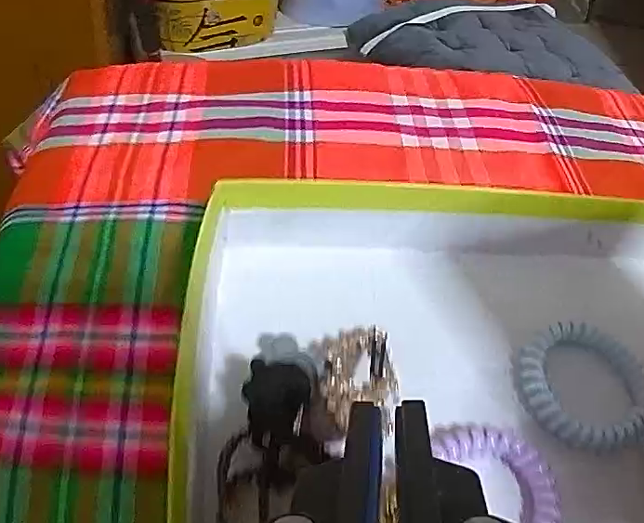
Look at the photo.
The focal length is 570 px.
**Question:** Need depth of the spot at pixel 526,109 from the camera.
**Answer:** 31.0cm

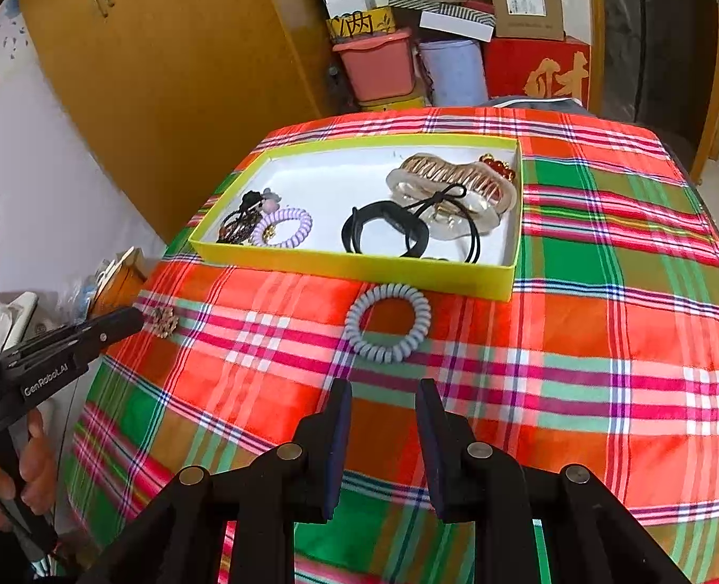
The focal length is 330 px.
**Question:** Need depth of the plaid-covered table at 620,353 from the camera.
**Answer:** 14.2cm

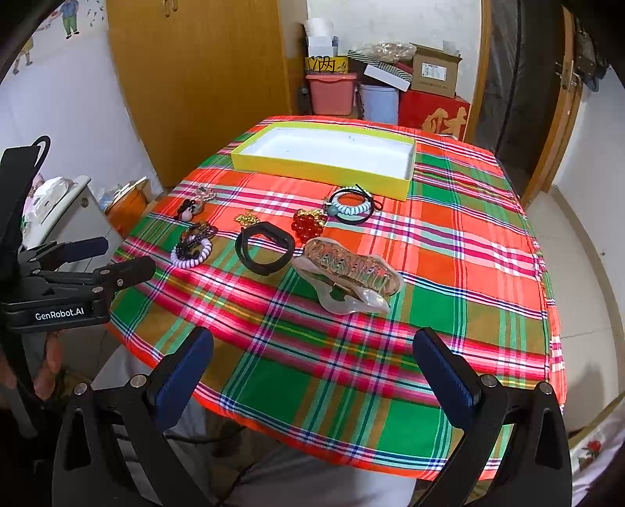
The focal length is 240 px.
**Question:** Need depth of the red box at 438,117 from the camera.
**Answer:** 96.4cm

